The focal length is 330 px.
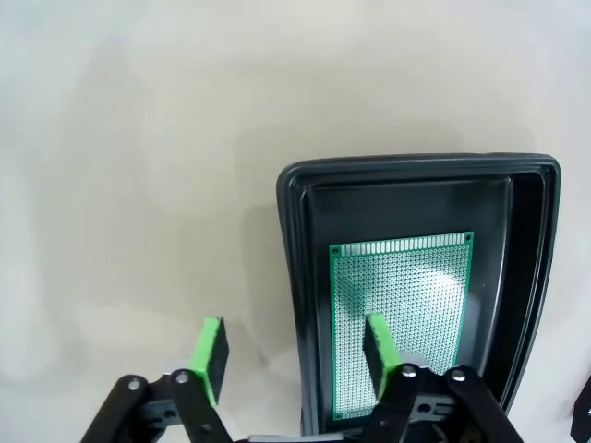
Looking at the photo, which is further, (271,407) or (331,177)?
(271,407)

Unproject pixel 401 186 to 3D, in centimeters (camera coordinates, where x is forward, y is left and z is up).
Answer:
(15.6, -5.1, 1.9)

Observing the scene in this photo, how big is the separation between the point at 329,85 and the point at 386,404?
0.426ft

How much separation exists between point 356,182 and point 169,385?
0.372 feet

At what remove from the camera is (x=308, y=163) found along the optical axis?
0.122 m

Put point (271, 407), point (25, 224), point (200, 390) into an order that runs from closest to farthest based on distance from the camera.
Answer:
point (200, 390), point (25, 224), point (271, 407)

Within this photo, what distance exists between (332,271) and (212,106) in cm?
9.8

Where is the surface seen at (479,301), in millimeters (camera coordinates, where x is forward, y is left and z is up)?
(177, -111, -45)

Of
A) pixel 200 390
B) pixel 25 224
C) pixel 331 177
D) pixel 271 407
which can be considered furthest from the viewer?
pixel 271 407

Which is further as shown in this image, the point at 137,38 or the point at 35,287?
the point at 35,287

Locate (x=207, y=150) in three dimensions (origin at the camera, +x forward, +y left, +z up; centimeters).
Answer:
(14.6, 4.0, 3.4)

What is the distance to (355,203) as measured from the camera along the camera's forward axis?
0.514 ft

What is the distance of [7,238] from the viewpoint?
14.8 cm

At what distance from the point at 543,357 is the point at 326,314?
0.638 ft

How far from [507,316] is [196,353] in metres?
0.173

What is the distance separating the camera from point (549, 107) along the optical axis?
15.0 centimetres

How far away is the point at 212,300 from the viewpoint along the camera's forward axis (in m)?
0.165

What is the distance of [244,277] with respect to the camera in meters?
0.163

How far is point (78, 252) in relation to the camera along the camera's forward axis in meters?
0.154

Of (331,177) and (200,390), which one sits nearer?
(200,390)

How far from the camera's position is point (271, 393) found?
7.23 inches

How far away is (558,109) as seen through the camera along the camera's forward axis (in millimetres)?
150

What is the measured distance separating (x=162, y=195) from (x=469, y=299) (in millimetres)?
178
